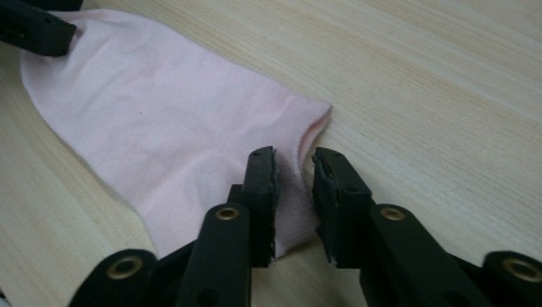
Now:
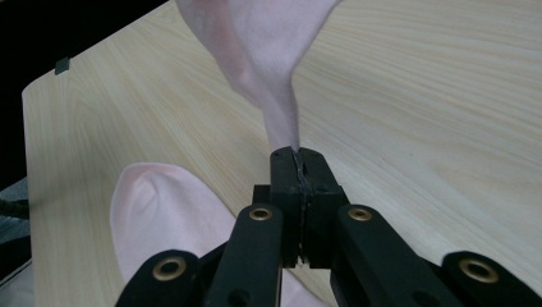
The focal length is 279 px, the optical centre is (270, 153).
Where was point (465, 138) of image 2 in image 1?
out of view
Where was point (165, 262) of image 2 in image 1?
on the gripper
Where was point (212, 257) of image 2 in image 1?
on the gripper
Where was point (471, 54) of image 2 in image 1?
out of view
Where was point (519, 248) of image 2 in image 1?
[493, 28]
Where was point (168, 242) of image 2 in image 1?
[117, 93]
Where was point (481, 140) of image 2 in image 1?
out of view
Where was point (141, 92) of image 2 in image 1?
out of view
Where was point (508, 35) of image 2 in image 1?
out of view
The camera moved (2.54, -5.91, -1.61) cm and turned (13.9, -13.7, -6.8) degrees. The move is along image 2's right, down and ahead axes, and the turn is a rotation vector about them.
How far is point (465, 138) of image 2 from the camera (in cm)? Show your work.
Same point in image 1: out of view, so can't triangulate
Depth ≈ 16.7 cm
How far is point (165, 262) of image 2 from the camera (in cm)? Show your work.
Same point in image 1: it moves with the camera, so can't triangulate
Depth ≈ 5.8 cm
